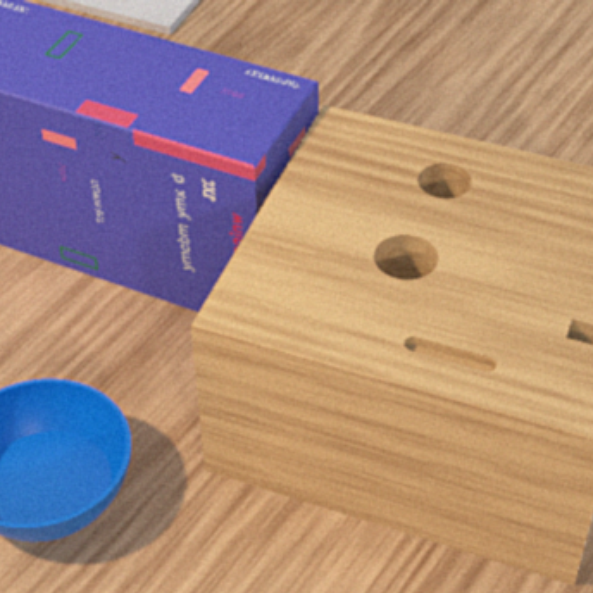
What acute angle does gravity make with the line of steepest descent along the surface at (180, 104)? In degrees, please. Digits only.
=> 90
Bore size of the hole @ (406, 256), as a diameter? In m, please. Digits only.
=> 0.022
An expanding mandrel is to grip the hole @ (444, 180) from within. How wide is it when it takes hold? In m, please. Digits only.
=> 0.020
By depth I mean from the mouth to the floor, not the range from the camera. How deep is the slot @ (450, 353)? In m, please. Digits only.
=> 0.004
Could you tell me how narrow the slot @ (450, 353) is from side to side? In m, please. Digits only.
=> 0.006
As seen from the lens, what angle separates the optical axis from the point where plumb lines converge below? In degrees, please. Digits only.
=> 44
